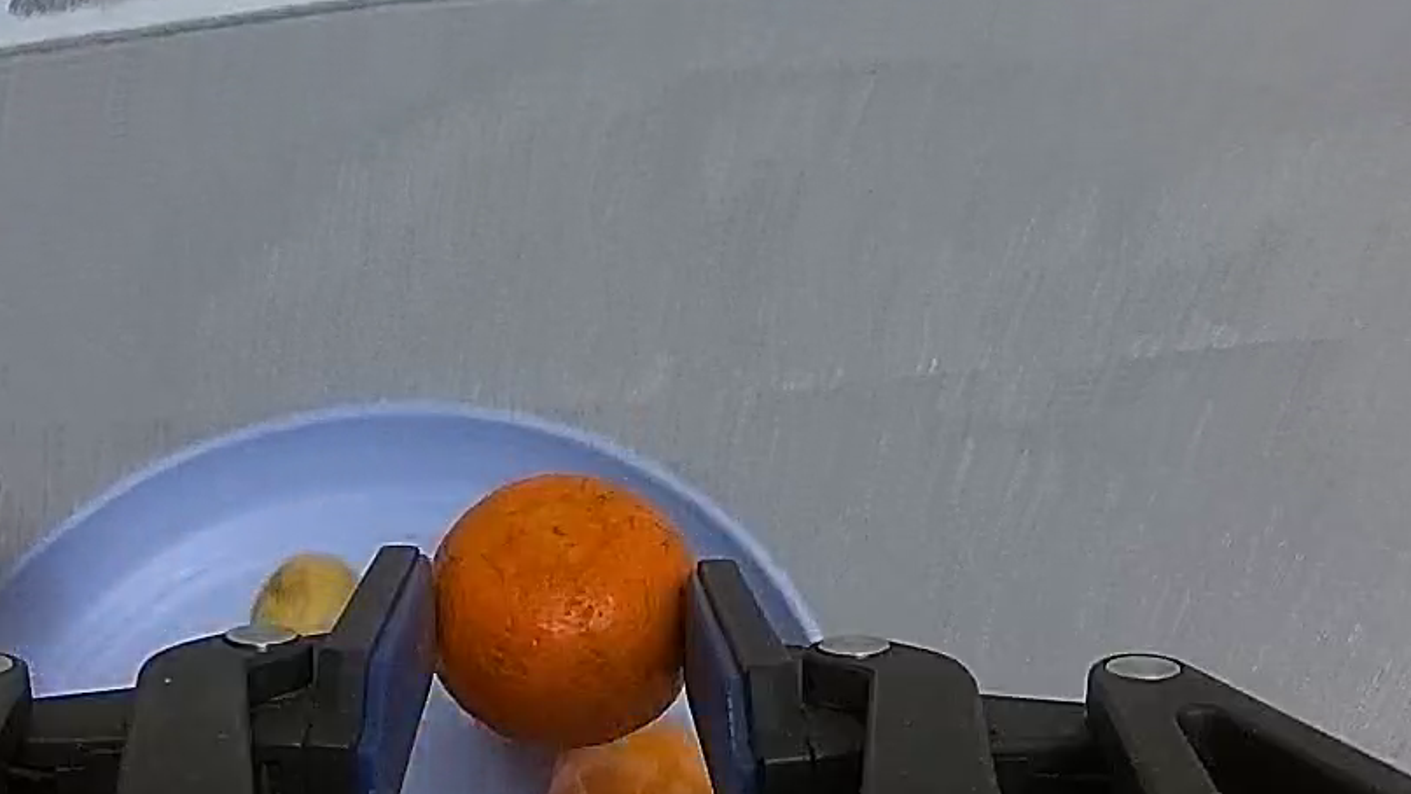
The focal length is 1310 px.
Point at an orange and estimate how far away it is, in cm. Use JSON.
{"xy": [556, 586], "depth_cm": 13.3}
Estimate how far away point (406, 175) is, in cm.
41.4
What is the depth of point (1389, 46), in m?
0.40
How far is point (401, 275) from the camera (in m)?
0.38
